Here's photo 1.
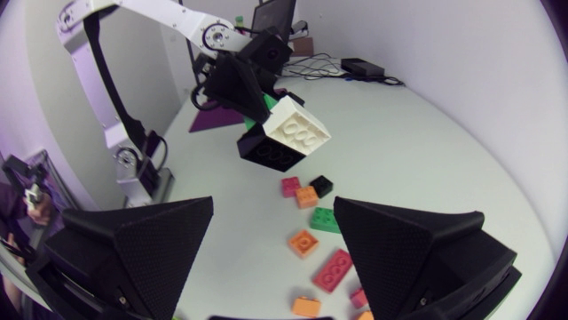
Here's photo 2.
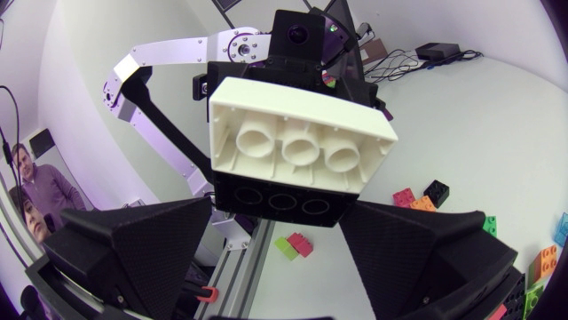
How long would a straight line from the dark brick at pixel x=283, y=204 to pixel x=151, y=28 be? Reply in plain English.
From the dark brick at pixel x=283, y=204 to pixel x=151, y=28 it is 2.077 metres.
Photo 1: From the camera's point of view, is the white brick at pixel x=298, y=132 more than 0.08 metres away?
yes
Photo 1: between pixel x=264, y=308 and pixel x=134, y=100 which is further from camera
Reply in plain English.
For pixel x=264, y=308 versus pixel x=134, y=100, the deeper object is pixel x=134, y=100.
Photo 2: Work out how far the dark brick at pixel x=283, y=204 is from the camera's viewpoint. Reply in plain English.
From the lens, the dark brick at pixel x=283, y=204 is about 0.091 metres away.
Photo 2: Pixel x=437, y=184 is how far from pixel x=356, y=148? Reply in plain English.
Going straight from pixel x=356, y=148 to pixel x=437, y=184 covers 0.266 metres.
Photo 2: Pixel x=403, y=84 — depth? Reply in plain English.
The depth of pixel x=403, y=84 is 0.614 metres.
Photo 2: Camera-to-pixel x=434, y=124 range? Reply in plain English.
From where the picture was taken, pixel x=434, y=124 is about 0.354 metres away.
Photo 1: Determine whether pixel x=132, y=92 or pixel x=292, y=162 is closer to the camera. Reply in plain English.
Of pixel x=132, y=92 and pixel x=292, y=162, the camera is closer to pixel x=292, y=162.
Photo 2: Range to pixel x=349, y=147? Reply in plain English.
The distance from the camera to pixel x=349, y=147 is 0.065 metres.
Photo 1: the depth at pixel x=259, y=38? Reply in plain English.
Pixel x=259, y=38 appears at a camera distance of 0.224 metres.
